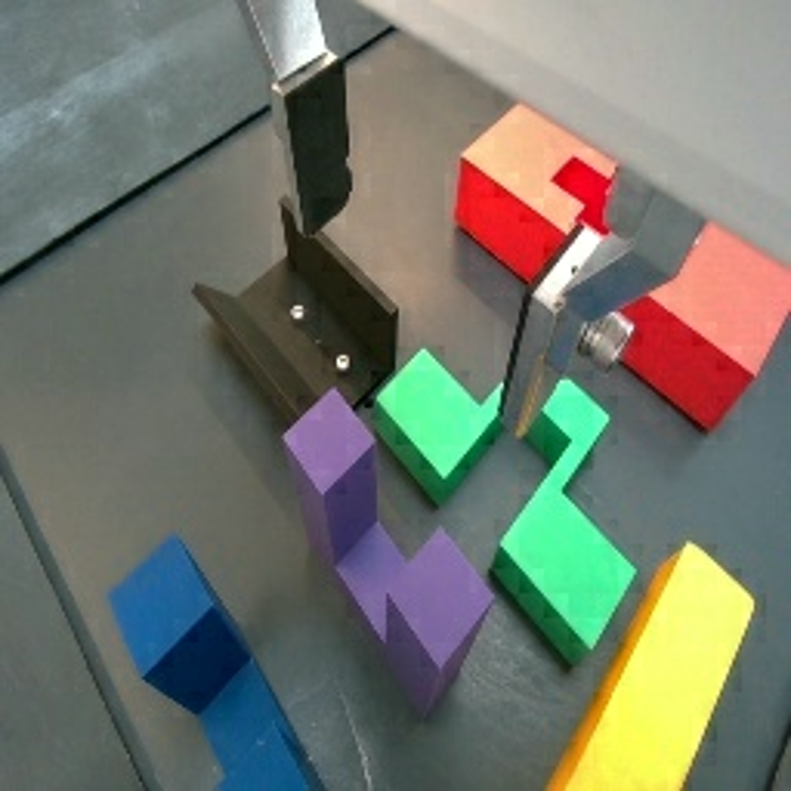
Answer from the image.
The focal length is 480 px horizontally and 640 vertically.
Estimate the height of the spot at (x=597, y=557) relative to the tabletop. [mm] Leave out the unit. 30
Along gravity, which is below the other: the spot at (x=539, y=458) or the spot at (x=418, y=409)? spot at (x=539, y=458)
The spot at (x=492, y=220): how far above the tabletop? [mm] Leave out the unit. 27
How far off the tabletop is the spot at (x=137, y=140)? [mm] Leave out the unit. 24
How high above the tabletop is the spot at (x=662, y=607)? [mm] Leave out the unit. 37
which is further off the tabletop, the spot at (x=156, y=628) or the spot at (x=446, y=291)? spot at (x=156, y=628)
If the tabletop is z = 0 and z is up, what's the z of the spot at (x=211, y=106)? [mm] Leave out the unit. 19
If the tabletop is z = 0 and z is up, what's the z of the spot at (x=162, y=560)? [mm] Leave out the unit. 101
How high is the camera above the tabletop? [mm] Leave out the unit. 285
